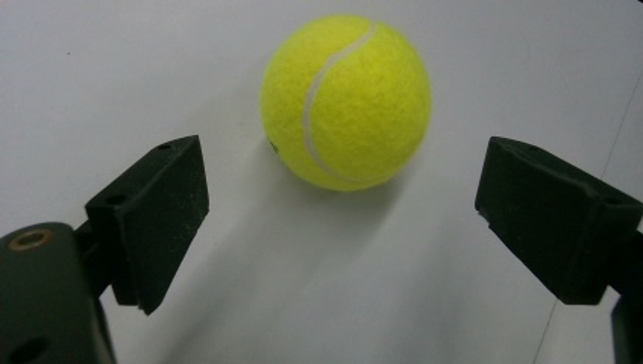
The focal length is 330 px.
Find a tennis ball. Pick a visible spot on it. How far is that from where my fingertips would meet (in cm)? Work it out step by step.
Where the fingertips would meet: pixel (335, 167), depth ≈ 10.8 cm
Tennis ball: pixel (346, 94), depth ≈ 10.1 cm
Forward = object depth − fingertip depth = 10.1 − 10.8 = -0.7 cm
Right of the fingertips ≈ 0.3 cm
Down from the fingertips ≈ -2.2 cm
Straight-line distance = √(forward² + right² + down²) = √((-0.7)² + 0.3² + (-2.2)²) = 2.3 cm
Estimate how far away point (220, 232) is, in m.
0.133
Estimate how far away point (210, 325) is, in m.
0.117
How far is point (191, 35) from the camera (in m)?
0.180
